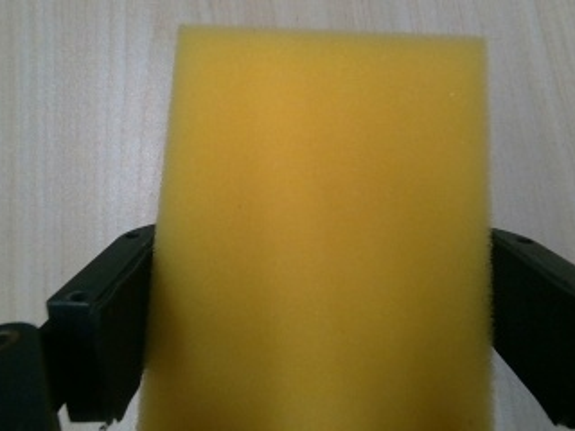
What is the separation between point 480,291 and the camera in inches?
2.72

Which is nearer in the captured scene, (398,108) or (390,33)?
(398,108)

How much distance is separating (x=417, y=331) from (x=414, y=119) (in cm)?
3.7

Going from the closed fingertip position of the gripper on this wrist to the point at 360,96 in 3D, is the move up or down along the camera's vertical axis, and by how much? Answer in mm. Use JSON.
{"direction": "up", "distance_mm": 28}

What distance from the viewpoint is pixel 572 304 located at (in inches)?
2.46

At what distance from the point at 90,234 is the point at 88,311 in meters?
0.062

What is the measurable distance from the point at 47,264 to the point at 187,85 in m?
0.077

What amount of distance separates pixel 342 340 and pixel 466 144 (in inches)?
1.64

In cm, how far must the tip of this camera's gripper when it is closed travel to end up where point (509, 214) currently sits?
5.8

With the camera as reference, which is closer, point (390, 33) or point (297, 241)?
point (297, 241)

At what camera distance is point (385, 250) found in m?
0.068

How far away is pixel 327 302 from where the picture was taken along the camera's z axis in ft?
0.221

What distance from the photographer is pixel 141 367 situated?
7.3cm

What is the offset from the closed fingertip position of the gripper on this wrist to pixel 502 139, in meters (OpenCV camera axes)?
(0.058, -0.029, 0.006)

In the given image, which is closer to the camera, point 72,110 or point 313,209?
point 313,209

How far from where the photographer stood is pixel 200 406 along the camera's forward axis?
0.069 m

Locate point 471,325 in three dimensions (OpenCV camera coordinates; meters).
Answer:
(0.032, 0.019, 0.068)

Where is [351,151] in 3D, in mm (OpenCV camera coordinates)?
(11, -11, 70)

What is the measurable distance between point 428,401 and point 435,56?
6.2 cm

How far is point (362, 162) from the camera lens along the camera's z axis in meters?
0.070

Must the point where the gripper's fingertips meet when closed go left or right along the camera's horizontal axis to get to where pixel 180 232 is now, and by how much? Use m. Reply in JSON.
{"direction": "left", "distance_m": 0.027}

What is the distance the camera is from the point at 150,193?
0.383ft

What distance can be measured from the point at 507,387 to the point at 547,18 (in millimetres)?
112

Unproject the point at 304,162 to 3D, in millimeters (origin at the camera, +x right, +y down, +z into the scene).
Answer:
(3, -9, 70)

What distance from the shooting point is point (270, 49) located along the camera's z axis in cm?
7.4
